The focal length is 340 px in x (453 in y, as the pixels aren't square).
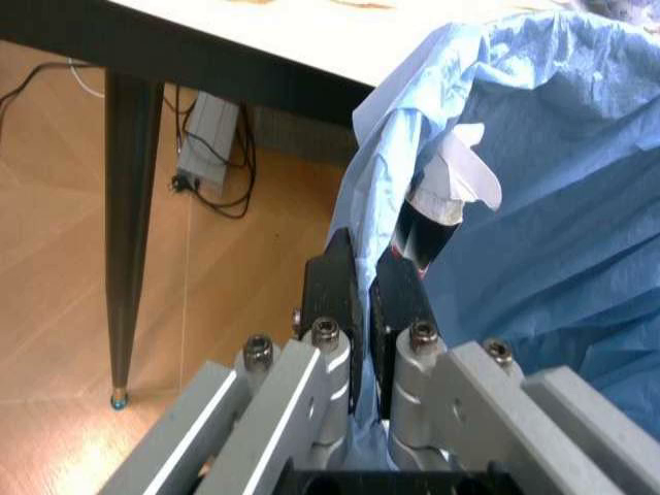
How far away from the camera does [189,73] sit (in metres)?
0.23

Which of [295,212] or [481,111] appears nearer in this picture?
[481,111]

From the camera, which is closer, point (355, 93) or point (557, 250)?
point (557, 250)

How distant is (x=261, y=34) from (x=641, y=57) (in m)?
0.21

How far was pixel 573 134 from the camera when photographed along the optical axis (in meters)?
0.18

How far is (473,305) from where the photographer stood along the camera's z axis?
236mm

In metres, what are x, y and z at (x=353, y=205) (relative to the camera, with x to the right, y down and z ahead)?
(0.010, -0.012, 0.130)

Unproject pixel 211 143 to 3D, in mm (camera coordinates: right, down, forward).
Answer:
(-362, -246, 1046)

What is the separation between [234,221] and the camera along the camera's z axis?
3.382 ft

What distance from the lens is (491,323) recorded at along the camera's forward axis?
0.23m

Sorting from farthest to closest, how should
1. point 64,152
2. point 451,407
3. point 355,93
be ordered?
point 64,152, point 355,93, point 451,407

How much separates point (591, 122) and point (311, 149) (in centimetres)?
109.1

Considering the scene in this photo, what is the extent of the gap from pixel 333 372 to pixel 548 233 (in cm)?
18.3

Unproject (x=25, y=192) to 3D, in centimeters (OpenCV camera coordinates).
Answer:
(-75.8, -10.6, 83.1)

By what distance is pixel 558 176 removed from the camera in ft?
0.62

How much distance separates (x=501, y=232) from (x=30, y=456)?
883 mm

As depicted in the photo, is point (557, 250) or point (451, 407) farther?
point (557, 250)

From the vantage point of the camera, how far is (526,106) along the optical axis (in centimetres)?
16.7

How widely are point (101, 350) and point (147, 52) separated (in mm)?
744

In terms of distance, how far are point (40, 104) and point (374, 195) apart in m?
1.19

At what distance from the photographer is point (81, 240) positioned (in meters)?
0.84

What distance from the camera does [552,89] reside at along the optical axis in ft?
0.52

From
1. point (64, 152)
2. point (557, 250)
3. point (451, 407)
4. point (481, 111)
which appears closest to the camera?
point (451, 407)
